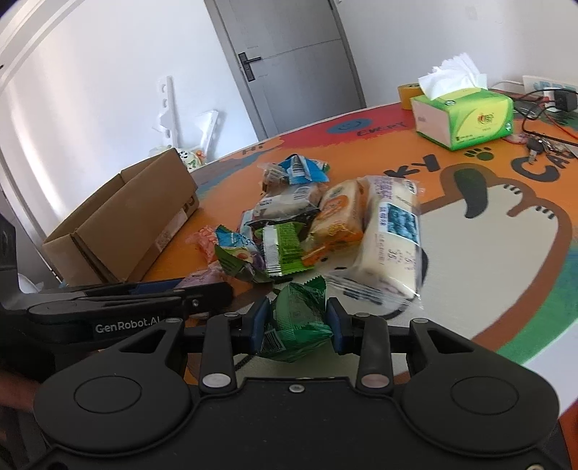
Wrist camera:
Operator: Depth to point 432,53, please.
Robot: Estimated at 79.6 cm.
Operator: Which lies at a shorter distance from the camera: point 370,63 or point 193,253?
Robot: That's point 193,253.
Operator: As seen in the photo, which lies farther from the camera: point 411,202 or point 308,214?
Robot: That would be point 308,214.
